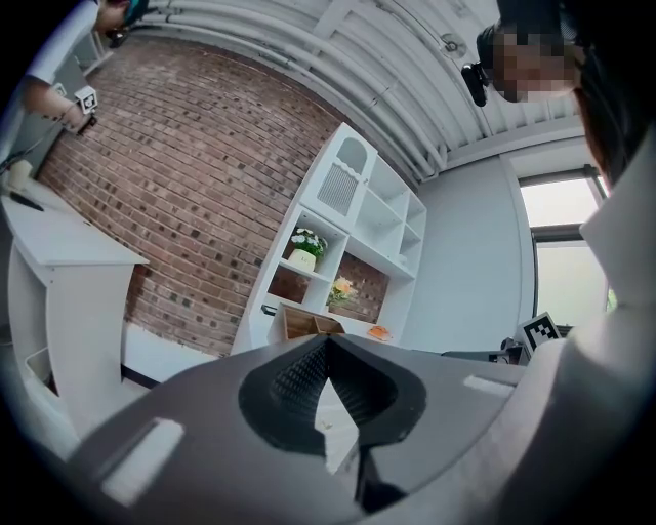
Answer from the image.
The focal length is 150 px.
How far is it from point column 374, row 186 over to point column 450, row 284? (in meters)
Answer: 1.058 meters
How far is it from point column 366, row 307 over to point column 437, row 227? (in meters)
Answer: 1.124 meters
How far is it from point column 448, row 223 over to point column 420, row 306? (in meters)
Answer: 0.887 meters
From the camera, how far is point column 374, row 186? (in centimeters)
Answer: 116.1 centimeters
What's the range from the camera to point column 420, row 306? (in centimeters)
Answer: 125.7 centimeters
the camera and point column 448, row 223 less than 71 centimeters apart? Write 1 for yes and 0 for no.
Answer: 0
